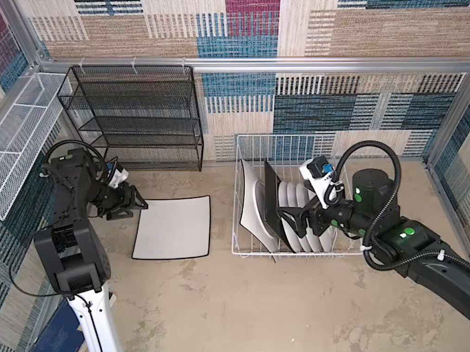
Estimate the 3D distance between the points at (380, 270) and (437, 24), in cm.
70.9
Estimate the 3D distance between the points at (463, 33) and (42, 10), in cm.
106.0
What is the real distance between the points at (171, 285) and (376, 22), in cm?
86.8
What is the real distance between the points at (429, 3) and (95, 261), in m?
0.949
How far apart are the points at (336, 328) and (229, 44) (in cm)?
77.9
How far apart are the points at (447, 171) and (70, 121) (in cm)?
122.8
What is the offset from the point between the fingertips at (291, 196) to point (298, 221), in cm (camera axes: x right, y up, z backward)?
0.2, -4.6, 9.3
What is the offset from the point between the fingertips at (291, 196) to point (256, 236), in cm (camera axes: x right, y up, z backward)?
-7.4, -9.5, -9.6
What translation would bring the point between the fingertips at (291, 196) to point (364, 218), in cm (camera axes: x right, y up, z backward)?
11.1, -3.9, 13.8
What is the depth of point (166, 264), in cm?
98.9
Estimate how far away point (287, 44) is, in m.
0.939
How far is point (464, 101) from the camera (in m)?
1.064
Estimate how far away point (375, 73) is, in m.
1.025
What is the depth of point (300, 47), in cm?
94.9
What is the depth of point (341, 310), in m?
0.898
